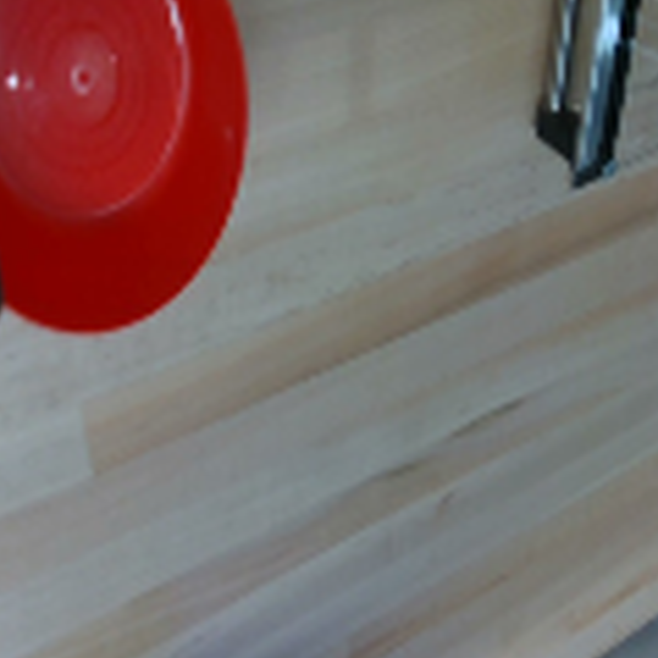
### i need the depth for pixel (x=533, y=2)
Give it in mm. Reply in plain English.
Pixel (x=533, y=2) sits about 372 millimetres away.

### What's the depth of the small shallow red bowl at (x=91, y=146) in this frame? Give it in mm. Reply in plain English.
303 millimetres.

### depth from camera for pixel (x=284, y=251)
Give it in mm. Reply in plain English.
364 millimetres from the camera.

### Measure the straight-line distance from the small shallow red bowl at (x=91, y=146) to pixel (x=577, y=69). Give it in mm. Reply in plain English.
259 millimetres or so.

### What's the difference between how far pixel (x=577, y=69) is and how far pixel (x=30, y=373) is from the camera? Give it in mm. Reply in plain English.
Roughly 51 millimetres.

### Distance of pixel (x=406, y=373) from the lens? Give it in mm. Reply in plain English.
It's 437 millimetres away.

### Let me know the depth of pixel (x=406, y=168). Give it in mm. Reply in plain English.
Pixel (x=406, y=168) sits about 378 millimetres away.

